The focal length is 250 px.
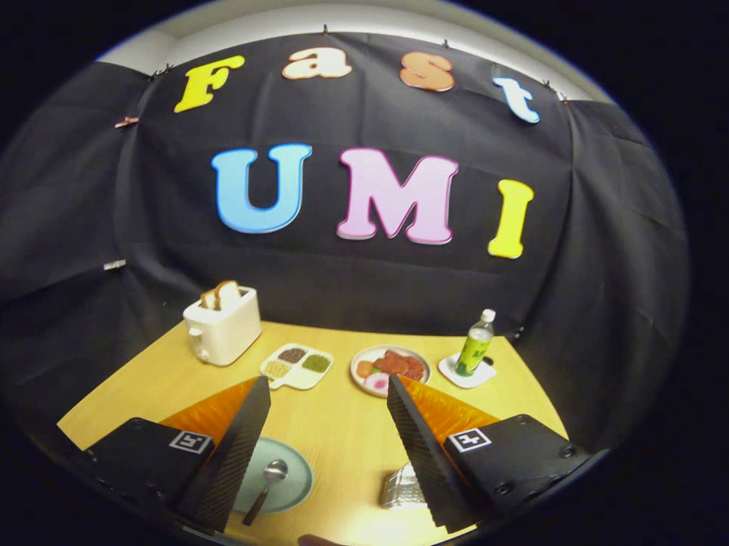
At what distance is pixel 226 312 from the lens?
523 mm

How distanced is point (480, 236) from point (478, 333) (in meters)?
0.414

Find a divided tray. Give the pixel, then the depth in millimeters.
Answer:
(297, 365), 562 millimeters

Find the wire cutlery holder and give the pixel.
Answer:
(399, 490)

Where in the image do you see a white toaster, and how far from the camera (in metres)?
(222,326), 0.499 metres

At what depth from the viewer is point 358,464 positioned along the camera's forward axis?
0.295m

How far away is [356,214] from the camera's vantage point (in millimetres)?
737

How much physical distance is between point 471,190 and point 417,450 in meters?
0.831

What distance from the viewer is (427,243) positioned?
2.550 feet

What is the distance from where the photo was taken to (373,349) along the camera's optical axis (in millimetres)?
655

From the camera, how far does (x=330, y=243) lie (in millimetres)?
764

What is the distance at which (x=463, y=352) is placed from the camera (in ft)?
1.817

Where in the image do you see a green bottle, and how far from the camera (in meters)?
(475, 345), 0.521 meters

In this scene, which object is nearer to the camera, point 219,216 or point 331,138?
point 331,138

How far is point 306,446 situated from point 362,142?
879 mm

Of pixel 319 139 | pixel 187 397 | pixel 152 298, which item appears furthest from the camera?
pixel 152 298

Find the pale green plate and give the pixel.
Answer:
(296,485)

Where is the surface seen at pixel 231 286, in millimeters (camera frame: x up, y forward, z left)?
(-39, 605, 359)

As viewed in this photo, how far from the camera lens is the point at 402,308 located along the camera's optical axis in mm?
848

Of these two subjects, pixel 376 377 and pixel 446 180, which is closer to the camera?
pixel 376 377

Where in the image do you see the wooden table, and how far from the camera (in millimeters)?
[334,425], 389 millimeters

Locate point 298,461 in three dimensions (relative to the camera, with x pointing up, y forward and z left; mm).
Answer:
(-347, 276, 93)

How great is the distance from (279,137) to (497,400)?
3.366 ft
